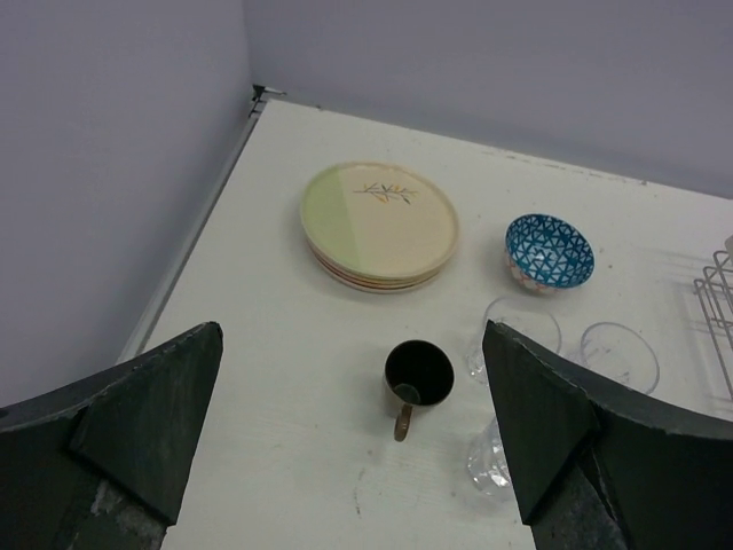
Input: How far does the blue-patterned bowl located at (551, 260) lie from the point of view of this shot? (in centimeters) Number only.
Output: 61.1
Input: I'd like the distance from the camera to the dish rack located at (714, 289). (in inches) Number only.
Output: 25.3
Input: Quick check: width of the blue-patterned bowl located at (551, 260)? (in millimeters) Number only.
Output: 109
